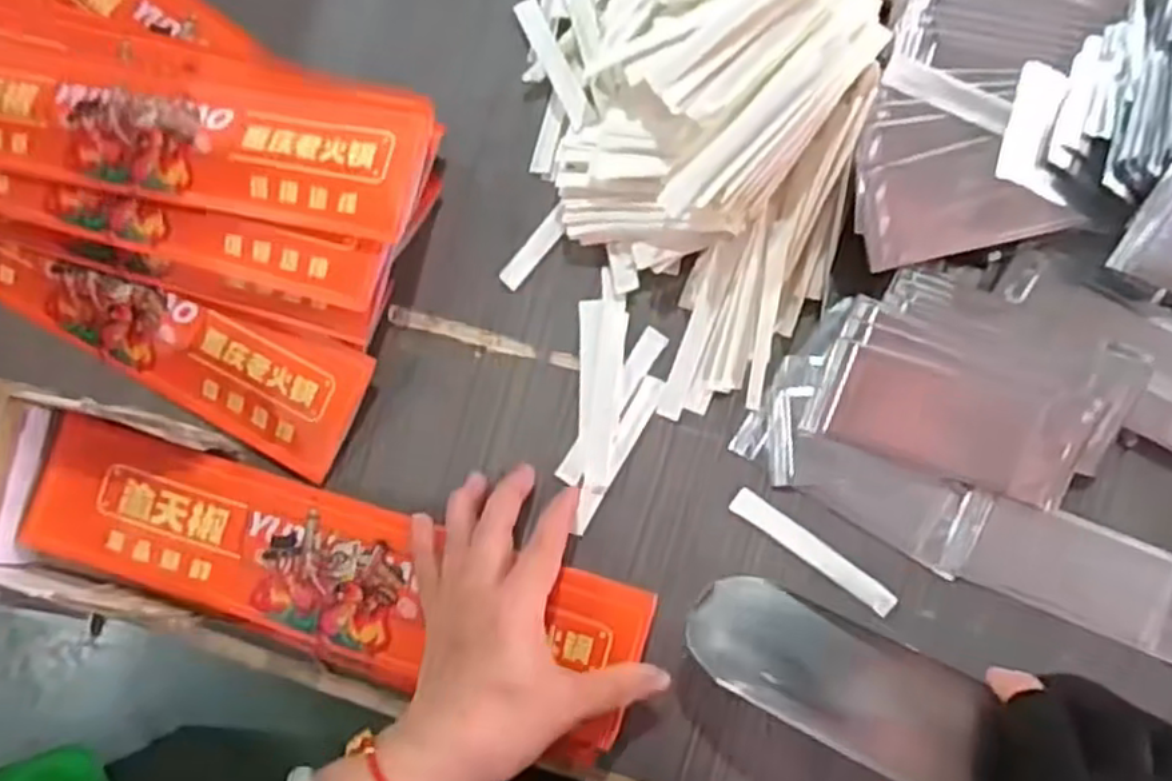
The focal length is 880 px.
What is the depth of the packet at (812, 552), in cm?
44.4
